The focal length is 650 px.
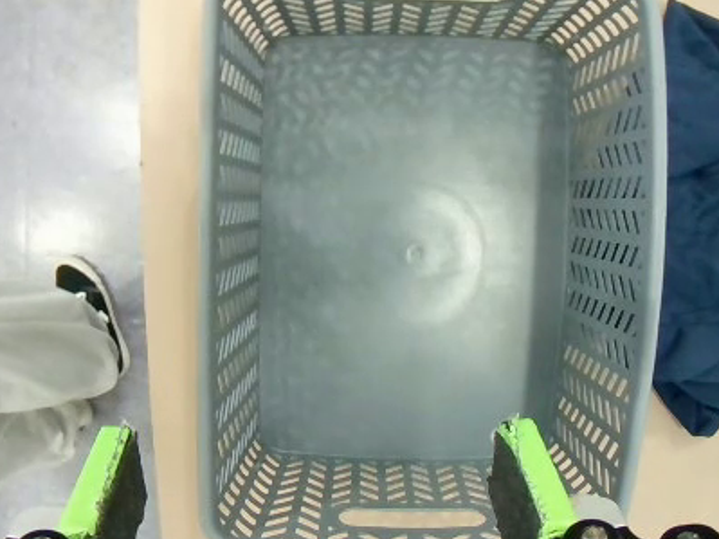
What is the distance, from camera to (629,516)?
17.48 inches

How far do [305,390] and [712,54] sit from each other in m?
0.35

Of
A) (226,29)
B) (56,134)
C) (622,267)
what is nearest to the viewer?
(226,29)

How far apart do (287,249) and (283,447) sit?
0.13 meters

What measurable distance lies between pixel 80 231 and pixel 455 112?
41.88 inches

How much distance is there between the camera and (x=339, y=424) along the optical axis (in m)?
0.43

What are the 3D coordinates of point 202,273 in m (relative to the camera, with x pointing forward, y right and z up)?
(0.294, -0.072, -0.002)

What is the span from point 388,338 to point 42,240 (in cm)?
108.6

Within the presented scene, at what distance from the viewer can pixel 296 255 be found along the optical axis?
1.359ft

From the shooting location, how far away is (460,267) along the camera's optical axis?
0.42m

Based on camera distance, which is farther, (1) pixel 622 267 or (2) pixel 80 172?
(2) pixel 80 172

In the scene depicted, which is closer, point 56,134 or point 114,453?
point 114,453

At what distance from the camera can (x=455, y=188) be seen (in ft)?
1.34

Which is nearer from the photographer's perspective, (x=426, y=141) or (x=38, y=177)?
(x=426, y=141)

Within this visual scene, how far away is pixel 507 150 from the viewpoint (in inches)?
16.03

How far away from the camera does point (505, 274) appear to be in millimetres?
418

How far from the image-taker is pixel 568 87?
15.81 inches

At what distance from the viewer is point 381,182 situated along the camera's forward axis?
409 millimetres

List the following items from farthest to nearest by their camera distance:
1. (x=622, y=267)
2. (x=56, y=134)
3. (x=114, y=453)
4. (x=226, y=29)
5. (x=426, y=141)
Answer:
(x=56, y=134), (x=426, y=141), (x=622, y=267), (x=226, y=29), (x=114, y=453)

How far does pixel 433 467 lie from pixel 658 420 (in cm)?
17.0

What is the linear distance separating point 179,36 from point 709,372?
0.40 meters

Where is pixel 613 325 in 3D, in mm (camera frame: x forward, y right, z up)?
(339, 139, -31)

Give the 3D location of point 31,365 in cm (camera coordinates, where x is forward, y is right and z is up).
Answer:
(80.2, -44.0, -13.6)
